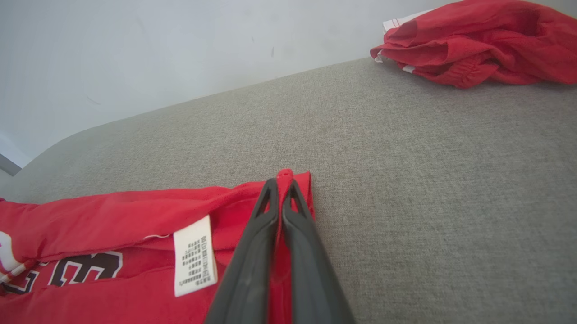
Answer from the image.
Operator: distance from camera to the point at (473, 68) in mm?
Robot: approx. 165mm
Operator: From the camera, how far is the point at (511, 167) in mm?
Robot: approx. 130mm
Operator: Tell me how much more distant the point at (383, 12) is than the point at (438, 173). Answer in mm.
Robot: approx. 253mm
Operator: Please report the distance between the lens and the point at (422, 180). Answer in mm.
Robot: approx. 140mm
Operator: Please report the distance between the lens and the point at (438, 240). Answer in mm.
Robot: approx. 115mm
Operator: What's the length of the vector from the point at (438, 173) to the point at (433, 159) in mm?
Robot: approx. 12mm
